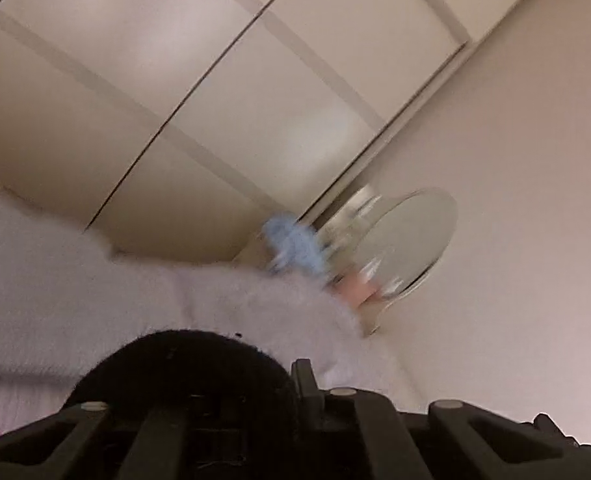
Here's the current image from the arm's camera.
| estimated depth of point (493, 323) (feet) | 5.0 |
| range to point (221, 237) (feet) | 7.5 |
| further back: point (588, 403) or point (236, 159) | point (236, 159) |
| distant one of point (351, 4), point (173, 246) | point (173, 246) |
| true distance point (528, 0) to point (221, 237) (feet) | 6.7 |
